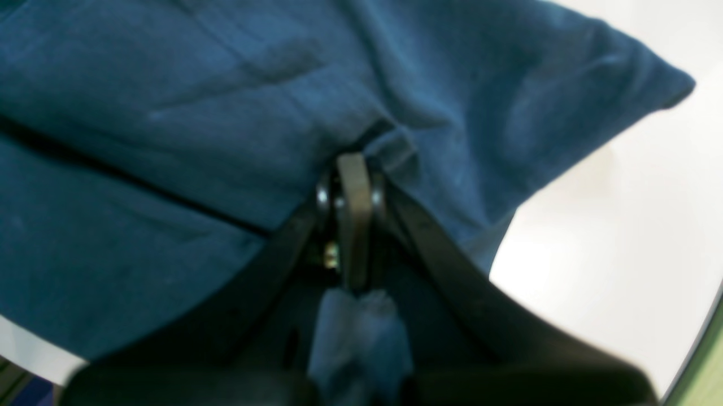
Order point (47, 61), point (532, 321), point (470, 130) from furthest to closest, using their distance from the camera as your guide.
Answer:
point (470, 130) → point (47, 61) → point (532, 321)

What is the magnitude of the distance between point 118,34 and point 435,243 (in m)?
0.107

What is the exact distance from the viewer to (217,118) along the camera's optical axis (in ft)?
0.330

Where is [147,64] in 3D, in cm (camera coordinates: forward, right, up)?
(9.2, -6.4, 4.2)

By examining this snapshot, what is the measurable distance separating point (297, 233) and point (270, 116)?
4.6 cm

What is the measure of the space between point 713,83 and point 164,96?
0.227 meters

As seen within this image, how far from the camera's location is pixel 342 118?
10.8cm

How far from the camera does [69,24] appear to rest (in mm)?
85

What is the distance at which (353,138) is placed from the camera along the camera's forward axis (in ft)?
0.367

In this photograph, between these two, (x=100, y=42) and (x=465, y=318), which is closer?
(x=465, y=318)

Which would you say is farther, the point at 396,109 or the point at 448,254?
the point at 396,109

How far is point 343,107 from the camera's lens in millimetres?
108

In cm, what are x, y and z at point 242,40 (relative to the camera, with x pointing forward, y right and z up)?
(9.7, -3.8, 5.1)

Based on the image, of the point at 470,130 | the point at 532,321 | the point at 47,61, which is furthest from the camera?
the point at 470,130

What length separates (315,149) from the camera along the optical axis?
109 millimetres

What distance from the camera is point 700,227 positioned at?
15.2cm

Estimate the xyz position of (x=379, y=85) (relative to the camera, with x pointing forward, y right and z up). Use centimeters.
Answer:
(11.1, 0.6, 4.2)

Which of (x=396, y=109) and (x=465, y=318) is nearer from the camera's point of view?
(x=465, y=318)

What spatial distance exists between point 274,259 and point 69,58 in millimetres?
85

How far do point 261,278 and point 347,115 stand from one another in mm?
67

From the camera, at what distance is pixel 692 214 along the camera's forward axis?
15.0 cm

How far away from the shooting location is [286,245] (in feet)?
0.247
